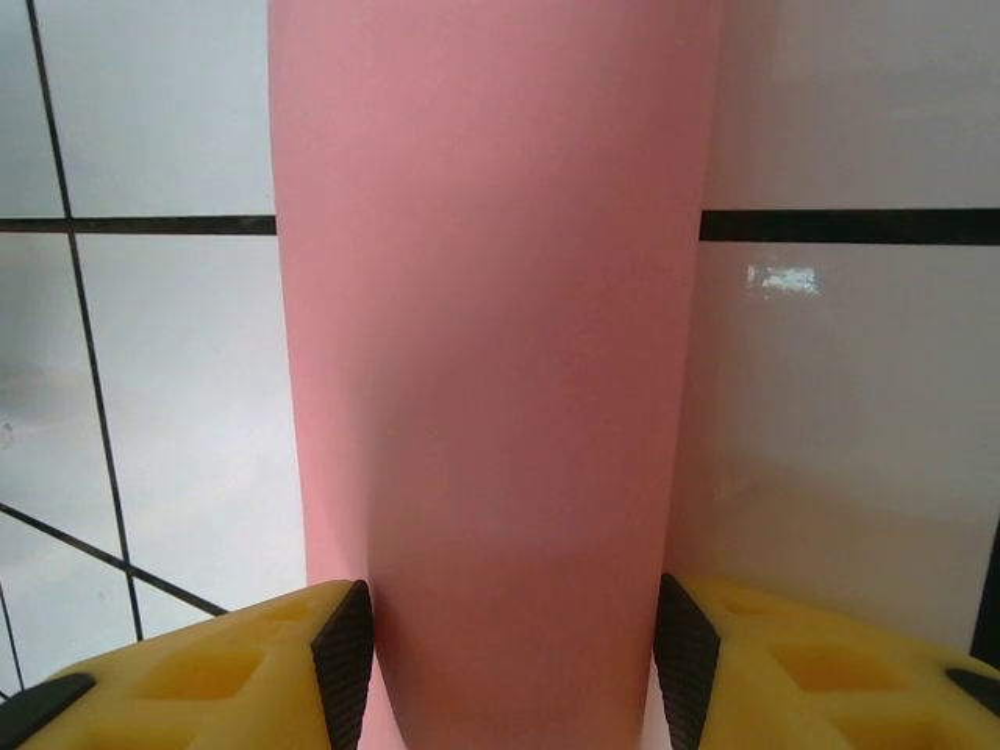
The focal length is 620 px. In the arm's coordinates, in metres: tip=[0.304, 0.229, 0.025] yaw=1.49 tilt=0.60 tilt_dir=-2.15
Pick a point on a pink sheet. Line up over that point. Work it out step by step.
Pink sheet: at (491, 163)
Spot straight below the gripper: (513, 609)
Gap right in the picture ≈ 0.000 m
Gap up in the picture ≈ 0.063 m
Picture right, in the arm's axes = (cos(yaw), sin(yaw)) = (cos(1.49), sin(1.49)) = (0.081, 0.997)
Picture up, in the arm's axes = (-sin(yaw), cos(yaw)) = (-0.997, 0.081)
Move = gap right × picture right + gap up × picture up = 0.000 × (0.081, 0.997) + 0.063 × (-0.997, 0.081) = (-0.063, 0.005) m
Goal = tip + move = (0.304, 0.229) + (-0.063, 0.005) = (0.241, 0.234) m
Length of the move = √((-0.063)² + 0.005²) = 0.063 m
Lined up to begin with (within 0.02 m)? 0.063 ≥ 0.02, so no
